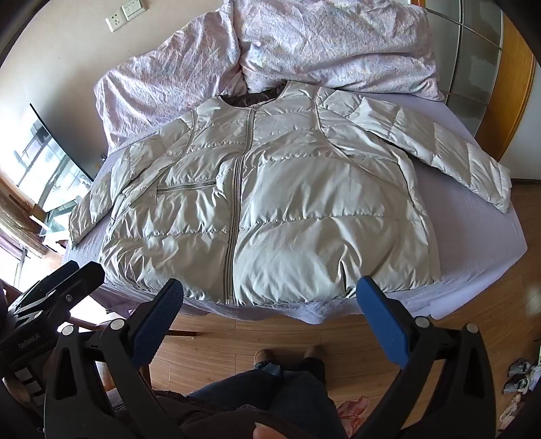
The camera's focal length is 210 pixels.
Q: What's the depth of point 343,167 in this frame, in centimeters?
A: 26.4 centimeters
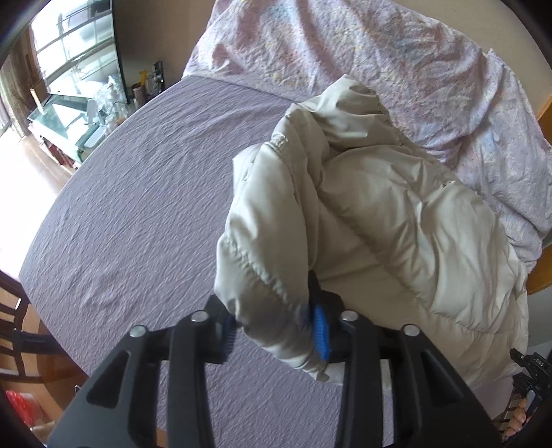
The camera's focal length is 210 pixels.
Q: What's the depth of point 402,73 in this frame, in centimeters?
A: 22.6 centimeters
